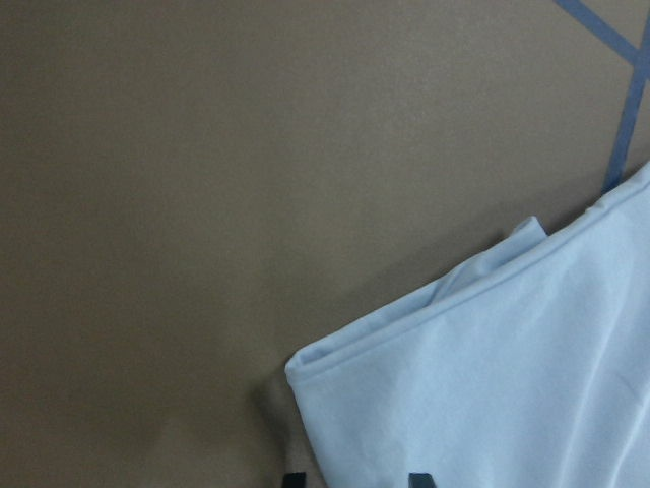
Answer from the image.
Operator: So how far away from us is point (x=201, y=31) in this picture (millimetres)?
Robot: 156
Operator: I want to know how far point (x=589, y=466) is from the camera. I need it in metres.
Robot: 0.211
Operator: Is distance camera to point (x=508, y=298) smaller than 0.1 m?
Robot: no
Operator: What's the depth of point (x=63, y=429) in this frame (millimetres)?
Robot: 136
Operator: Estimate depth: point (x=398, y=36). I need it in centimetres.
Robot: 18.4
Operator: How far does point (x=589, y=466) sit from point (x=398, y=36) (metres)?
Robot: 0.203
